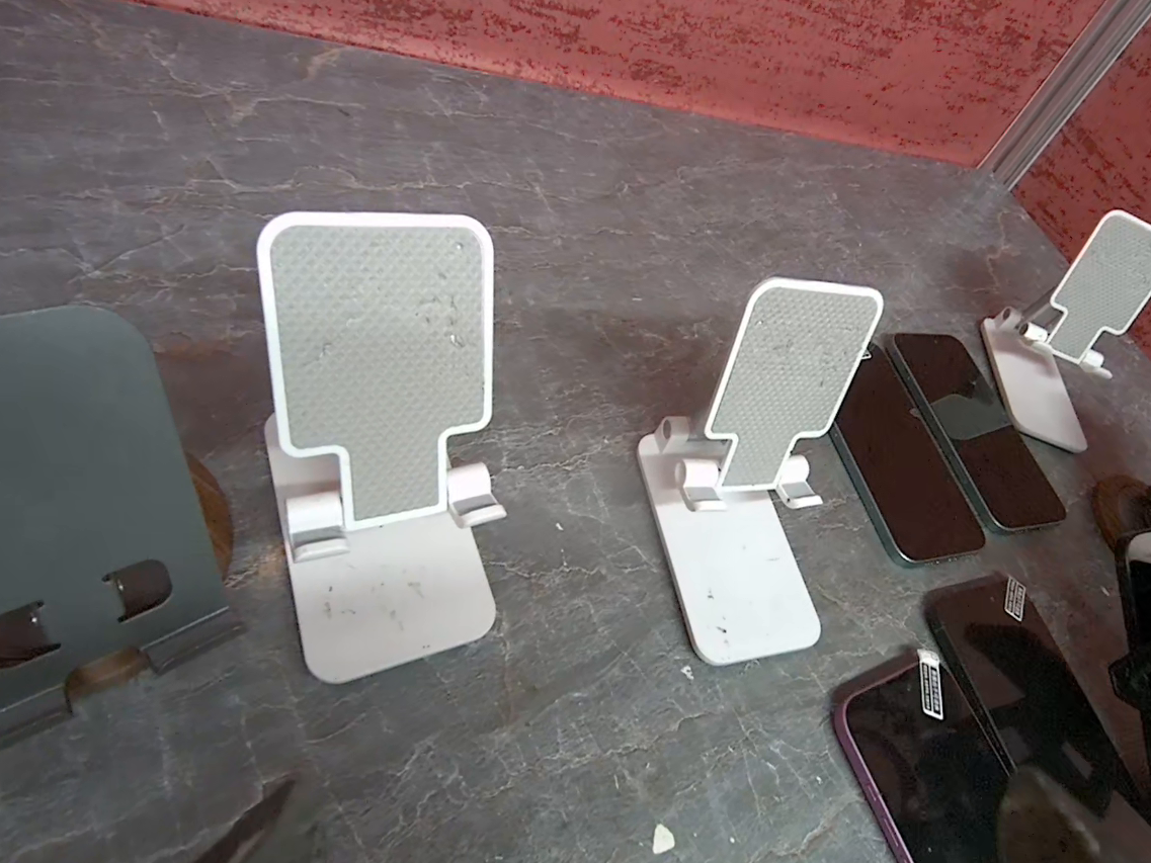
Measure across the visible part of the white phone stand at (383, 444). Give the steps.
True size ≈ 14.4 cm
Opposite edges: (372, 214), (394, 665)
Apparent size = √((394 - 372)² + (665 - 214)²) = 452 px
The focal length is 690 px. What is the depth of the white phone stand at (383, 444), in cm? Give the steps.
Distance = focal length · true size / apparent size = 690 · 14.4 / 452 = 22.0 cm
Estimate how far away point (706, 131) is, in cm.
57.0
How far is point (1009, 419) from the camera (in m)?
0.473
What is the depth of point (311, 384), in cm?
20.4
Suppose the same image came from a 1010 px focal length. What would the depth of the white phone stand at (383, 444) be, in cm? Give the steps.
Distance = focal length · true size / apparent size = 1010 · 14.4 / 452 = 32.2 cm
